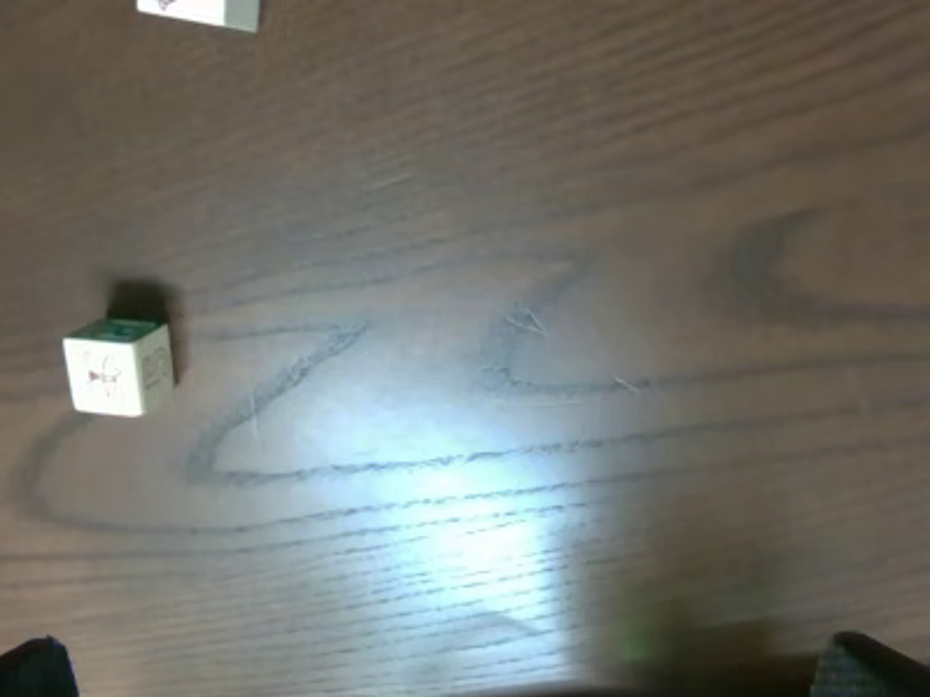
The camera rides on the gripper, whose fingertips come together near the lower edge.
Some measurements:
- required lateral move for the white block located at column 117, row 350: left
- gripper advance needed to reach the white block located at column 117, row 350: 19.8 centimeters
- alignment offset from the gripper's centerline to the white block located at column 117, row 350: left by 12.1 centimeters and down by 2.5 centimeters
